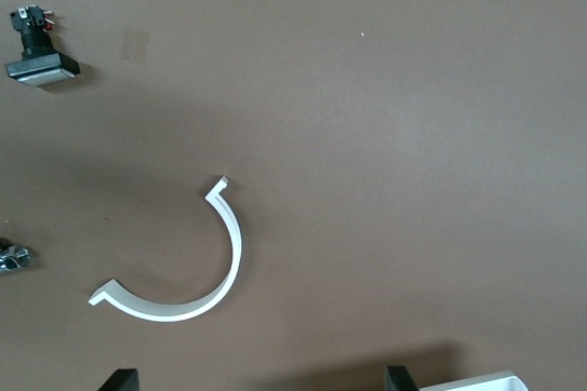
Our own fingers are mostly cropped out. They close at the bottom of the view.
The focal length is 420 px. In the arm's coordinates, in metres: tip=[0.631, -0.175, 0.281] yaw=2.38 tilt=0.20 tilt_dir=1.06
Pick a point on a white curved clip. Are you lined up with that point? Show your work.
White curved clip: pixel (120, 297)
Spot straight below the gripper: (266, 202)
Error right in the image ~ -0.159 m
Error up in the image ~ -0.095 m
Image right, in the arm's axes = (cos(yaw), sin(yaw)) = (cos(2.38), sin(2.38)) = (-0.724, 0.690)
Image up, in the arm's axes = (-sin(yaw), cos(yaw)) = (-0.690, -0.724)
Move = error right * image right + error up * image up = -0.159 * (-0.724, 0.690) + (-0.095) * (-0.690, -0.724) = (0.181, -0.041) m
Goal = tip + move = (0.631, -0.175) + (0.181, -0.041) = (0.812, -0.216) m
Length of the move = sqrt(0.181**2 + (-0.041)**2) = 0.186 m
Lined up (within 0.02 m)? 0.186 >= 0.02, so no
